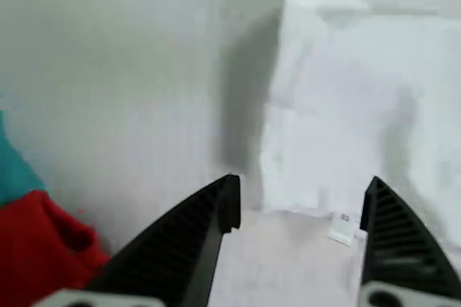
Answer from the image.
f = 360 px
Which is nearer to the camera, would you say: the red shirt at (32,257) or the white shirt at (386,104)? the red shirt
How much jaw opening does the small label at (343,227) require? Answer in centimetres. 1.4 centimetres
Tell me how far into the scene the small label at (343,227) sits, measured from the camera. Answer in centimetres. 22.0 centimetres
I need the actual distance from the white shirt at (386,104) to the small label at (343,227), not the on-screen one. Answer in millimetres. 78 millimetres
